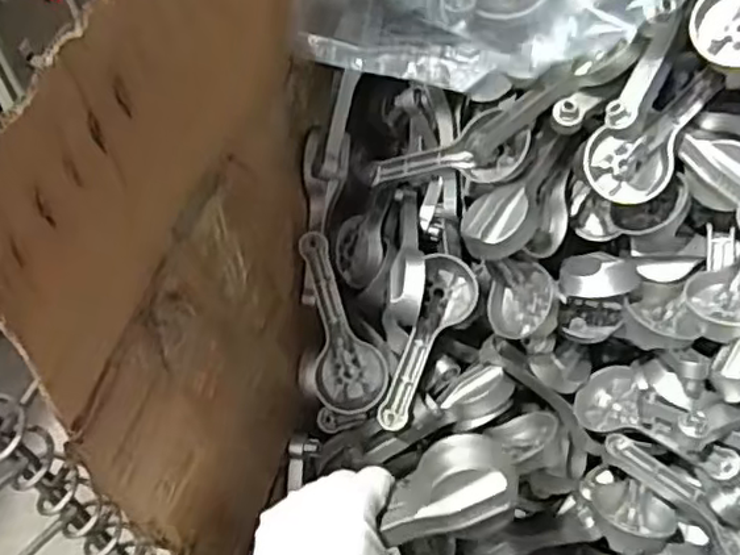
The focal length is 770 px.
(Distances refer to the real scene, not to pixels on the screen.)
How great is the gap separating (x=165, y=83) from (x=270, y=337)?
22.0 centimetres

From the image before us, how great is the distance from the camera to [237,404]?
1.721 ft

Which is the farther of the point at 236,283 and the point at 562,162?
the point at 562,162

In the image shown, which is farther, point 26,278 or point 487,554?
point 487,554

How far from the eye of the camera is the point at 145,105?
38.2 centimetres

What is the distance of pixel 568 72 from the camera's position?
518 mm

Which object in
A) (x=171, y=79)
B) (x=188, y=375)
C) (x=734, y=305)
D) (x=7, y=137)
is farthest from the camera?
(x=734, y=305)

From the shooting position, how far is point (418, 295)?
56.0 centimetres

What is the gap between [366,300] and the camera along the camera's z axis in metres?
0.615

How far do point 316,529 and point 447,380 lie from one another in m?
0.192

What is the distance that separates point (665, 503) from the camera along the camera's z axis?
1.788ft

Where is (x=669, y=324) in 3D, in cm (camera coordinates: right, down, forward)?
(21.1, 3.3, 54.3)

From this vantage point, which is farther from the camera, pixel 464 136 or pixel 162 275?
pixel 464 136

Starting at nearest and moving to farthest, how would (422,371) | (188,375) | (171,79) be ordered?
1. (171,79)
2. (188,375)
3. (422,371)

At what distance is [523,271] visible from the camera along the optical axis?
1.901 feet

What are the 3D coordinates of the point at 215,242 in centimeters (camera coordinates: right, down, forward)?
(-9.5, -2.1, 47.4)

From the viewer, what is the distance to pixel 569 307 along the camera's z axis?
1.950ft

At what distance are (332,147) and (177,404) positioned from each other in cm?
21.7

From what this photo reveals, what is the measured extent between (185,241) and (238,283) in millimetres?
70

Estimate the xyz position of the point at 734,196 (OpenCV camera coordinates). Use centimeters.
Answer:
(24.4, -5.4, 51.6)

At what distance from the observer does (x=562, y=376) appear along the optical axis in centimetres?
58.5

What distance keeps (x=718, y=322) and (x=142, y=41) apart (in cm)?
39.5

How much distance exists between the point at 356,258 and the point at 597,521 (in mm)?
269
